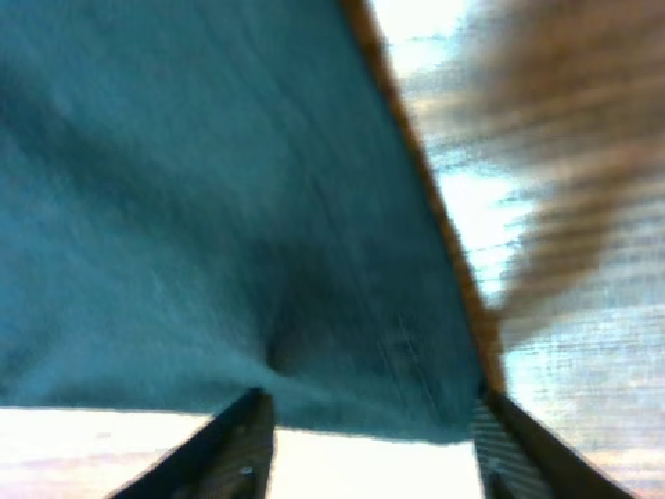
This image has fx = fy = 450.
What translation, sideways and vertical only, points the jaws at the black fabric at column 190, row 255? (in cm)
left 4.0, up 2.9

What's the along-axis gap between the gripper tips and the black fabric at column 190, row 255? (in cm)
1.6

